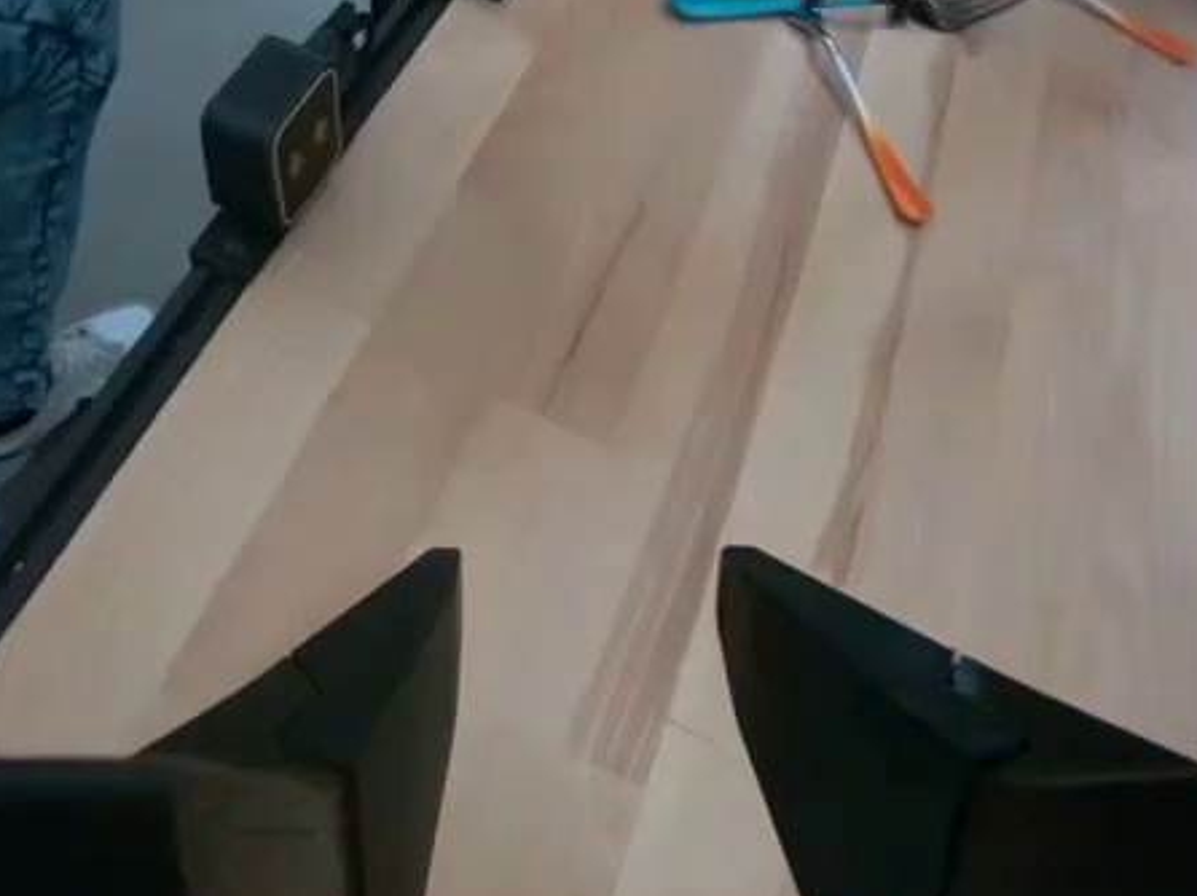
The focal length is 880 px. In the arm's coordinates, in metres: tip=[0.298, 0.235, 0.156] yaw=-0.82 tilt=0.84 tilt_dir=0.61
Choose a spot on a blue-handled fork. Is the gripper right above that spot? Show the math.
Blue-handled fork: at (742, 1)
Spot straight below the gripper: (458, 750)
Gap right in the picture ≈ 0.128 m
Gap up in the picture ≈ 0.347 m
Picture right, in the arm's axes = (cos(yaw), sin(yaw)) = (cos(-0.82), sin(-0.82)) = (0.682, -0.731)
Picture up, in the arm's axes = (-sin(yaw), cos(yaw)) = (0.731, 0.682)
Move = gap right × picture right + gap up × picture up = 0.128 × (0.682, -0.731) + 0.347 × (0.731, 0.682) = (0.341, 0.143) m
Goal = tip + move = (0.298, 0.235) + (0.341, 0.143) = (0.639, 0.378) m
Distance to move = √(0.341² + 0.143²) = 0.370 m
Lined up (within 0.02 m)? 0.370 ≥ 0.02, so no
